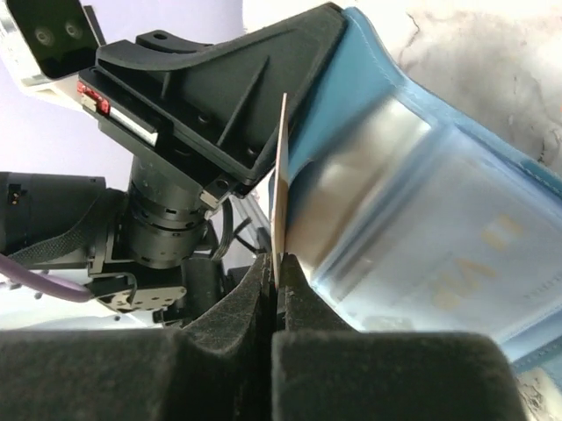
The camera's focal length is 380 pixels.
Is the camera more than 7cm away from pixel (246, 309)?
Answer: Yes.
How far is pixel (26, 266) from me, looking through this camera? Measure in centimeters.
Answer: Pixel (26, 266) sits about 22.3cm away.
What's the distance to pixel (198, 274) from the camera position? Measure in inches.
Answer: It's about 16.7in away.
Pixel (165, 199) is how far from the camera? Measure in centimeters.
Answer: The depth is 22.4cm.
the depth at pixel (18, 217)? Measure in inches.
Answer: Around 8.4in.
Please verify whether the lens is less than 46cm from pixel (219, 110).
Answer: Yes.
